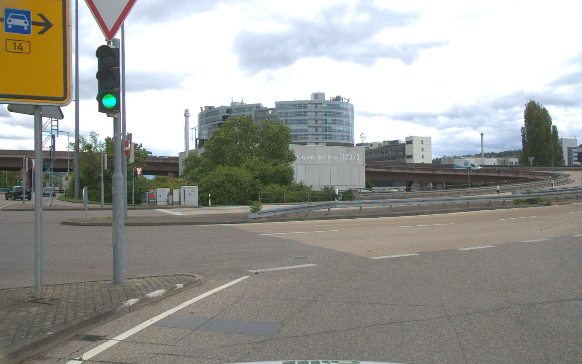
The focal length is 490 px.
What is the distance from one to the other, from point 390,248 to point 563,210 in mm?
18511

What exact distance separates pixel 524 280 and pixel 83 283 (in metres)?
7.24

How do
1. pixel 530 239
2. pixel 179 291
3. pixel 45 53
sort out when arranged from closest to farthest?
1. pixel 45 53
2. pixel 179 291
3. pixel 530 239

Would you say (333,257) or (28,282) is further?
(333,257)

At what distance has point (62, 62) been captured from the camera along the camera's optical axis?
6326 millimetres

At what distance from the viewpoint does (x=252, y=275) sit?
873cm

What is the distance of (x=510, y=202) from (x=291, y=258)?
26.2 metres

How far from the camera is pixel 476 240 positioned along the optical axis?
565 inches

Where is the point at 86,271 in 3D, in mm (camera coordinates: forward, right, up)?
(9186, -3926, -1659)

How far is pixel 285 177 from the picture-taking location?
4973 cm

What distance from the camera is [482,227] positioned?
18.5 meters

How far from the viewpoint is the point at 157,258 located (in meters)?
10.8

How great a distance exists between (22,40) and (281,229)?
40.7 feet

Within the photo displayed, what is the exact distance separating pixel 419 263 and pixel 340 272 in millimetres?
1985

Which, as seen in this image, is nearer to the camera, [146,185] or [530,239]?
[530,239]

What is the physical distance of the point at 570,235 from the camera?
51.2 ft

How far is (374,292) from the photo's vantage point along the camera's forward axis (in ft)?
23.4

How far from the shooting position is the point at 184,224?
63.6 ft

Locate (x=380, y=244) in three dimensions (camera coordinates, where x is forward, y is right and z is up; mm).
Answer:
(13197, 2294, -1687)

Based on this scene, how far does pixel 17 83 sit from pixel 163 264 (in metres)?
4.90

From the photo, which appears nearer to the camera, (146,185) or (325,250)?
(325,250)

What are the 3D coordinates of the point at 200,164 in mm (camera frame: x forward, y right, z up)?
(78382, -15317, 2274)

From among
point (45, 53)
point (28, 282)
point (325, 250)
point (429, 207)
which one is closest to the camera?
point (45, 53)
